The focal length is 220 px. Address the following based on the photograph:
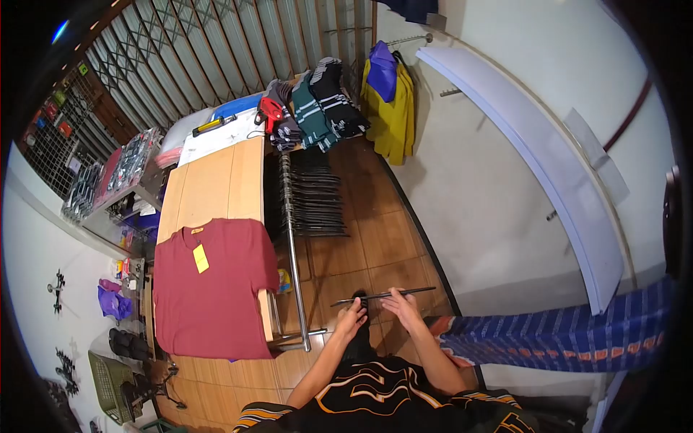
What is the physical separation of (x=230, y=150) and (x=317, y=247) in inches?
39.15

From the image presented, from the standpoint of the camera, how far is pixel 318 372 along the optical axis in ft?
1.43

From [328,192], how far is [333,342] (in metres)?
0.66

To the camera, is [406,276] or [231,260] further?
[406,276]

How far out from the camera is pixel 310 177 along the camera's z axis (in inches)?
38.36

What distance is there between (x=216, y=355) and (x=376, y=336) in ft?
3.56

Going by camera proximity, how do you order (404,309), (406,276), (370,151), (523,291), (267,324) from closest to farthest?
(267,324) → (404,309) → (523,291) → (406,276) → (370,151)

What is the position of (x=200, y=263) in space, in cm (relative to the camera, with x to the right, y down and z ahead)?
(-44.8, 13.3, 59.0)

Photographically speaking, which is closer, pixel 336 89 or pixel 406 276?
pixel 336 89

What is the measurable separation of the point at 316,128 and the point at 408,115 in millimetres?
555

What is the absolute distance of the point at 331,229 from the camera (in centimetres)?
92.7

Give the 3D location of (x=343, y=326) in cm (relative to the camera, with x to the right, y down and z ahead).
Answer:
(0.2, 26.5, 52.0)

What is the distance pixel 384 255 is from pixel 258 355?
1.20 m

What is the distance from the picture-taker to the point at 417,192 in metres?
1.49

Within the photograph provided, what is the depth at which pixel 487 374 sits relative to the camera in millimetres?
1017

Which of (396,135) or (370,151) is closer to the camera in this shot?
(396,135)

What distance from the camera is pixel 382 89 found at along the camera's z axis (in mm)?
1055

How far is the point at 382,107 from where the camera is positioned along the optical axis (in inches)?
48.12

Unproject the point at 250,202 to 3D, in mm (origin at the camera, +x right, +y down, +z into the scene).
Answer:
(-295, -61, 669)

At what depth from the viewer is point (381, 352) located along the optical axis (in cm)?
124.9

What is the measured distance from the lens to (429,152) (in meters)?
1.25

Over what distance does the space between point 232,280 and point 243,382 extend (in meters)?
1.29

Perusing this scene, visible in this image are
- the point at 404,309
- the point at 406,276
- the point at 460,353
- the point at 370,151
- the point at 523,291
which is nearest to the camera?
the point at 404,309
